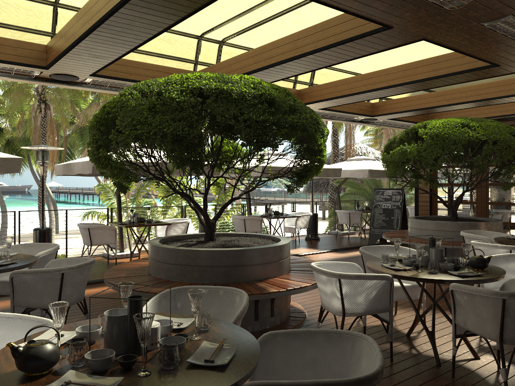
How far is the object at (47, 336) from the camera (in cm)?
205.9
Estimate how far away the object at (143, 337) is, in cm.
174.0
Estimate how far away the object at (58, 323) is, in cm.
190.8
